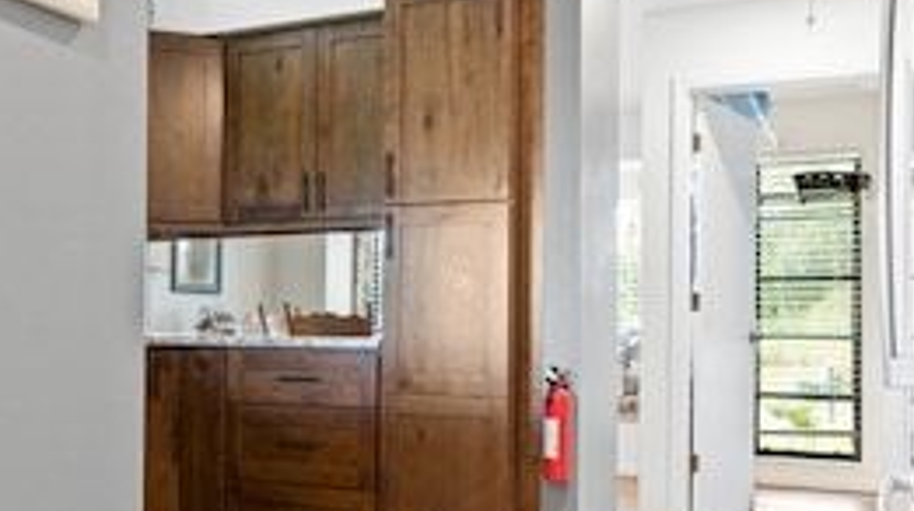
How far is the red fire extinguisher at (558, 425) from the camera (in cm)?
360.0
